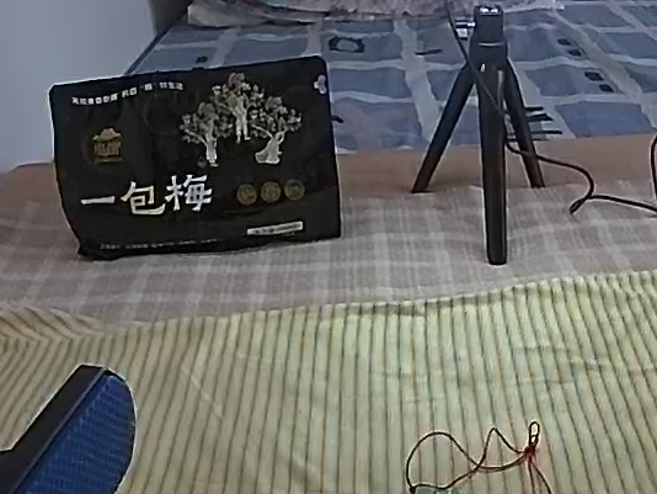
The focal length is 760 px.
(1) Please state how far the black snack bag at (172,160) has to travel left/right, up/down and forward/back, in directions relative to the camera, to get to the tripod at (486,72). Give it in centimetres.
Solution: right by 25.4, up by 7.2 and forward by 2.4
(2) Does the black snack bag at (172,160) stay within the width that fits between gripper fingers opened to 30 centimetres? (yes/no)
Solution: yes
